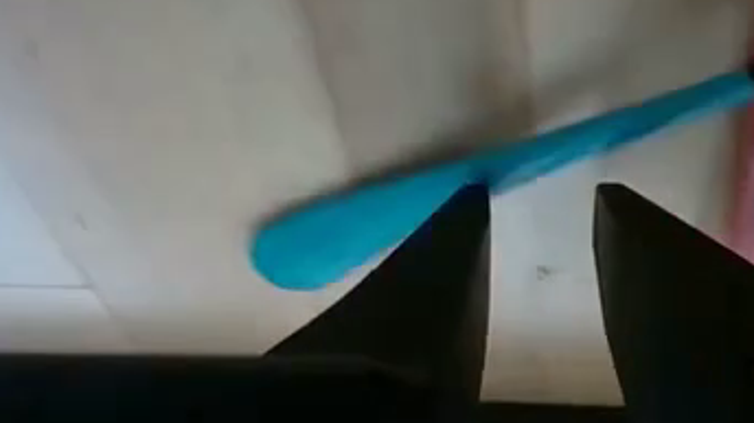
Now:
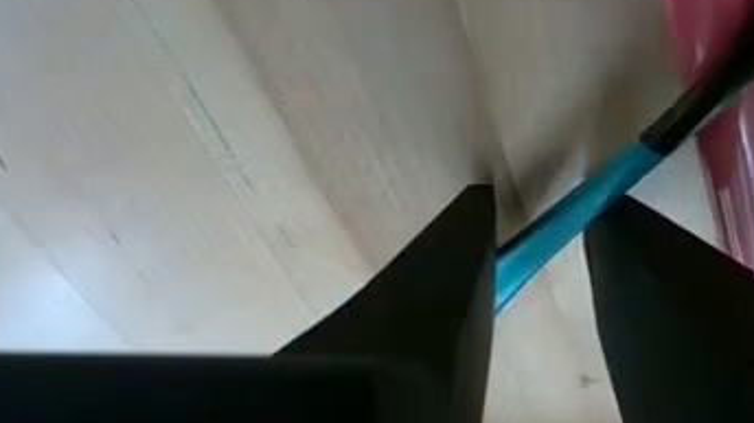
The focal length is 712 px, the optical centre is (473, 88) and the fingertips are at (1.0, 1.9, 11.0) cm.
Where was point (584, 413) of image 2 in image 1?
[532, 313]
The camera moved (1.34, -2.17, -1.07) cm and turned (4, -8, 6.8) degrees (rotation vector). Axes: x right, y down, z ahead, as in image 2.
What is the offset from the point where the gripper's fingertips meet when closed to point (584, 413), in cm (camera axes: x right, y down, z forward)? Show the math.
Match in image 1: (532, 313)
Lens distortion: small
Without the rotation = (532, 313) rotated by (-4, 8, -6.8) degrees = (667, 360)
Parallax in x = 667 - 584 = 83 px
Pixels from centre = 667 - 473 = 194 px
Depth = (focal length × move right - pixels from centre × move ahead) / parallax = (712 × 1.34 - 194 × (-1.07)) / 83 = (954.08 - (-207.58)) / 83 = 1161.66 / 83 = 14.0 cm
Right of the camera = (x - centre x) × depth / focal length = (584 - 473) × 14.0 / 712 = 2.2 cm
Down from the camera = (y - centre y) × depth / focal length = (413 - 88) × 14.0 / 712 = 6.4 cm
Offset = (right, down, depth) - fingertips = (2.2, 6.4, 14.0) - (1.0, 1.9, 11.0) = (1.2, 4.5, 3.0) cm
Would the fingertips close on that exact spot? no
